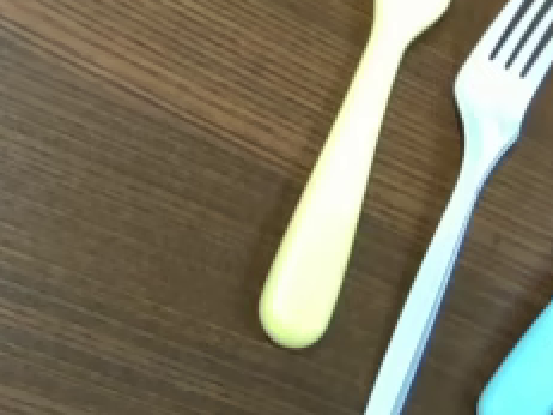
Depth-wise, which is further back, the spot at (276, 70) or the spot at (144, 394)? spot at (276, 70)
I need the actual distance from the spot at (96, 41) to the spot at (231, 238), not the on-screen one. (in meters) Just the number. 0.070
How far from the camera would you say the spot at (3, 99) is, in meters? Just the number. 0.212
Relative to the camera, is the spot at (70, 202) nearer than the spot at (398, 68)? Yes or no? yes
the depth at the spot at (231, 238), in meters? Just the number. 0.229
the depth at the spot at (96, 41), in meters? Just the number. 0.225
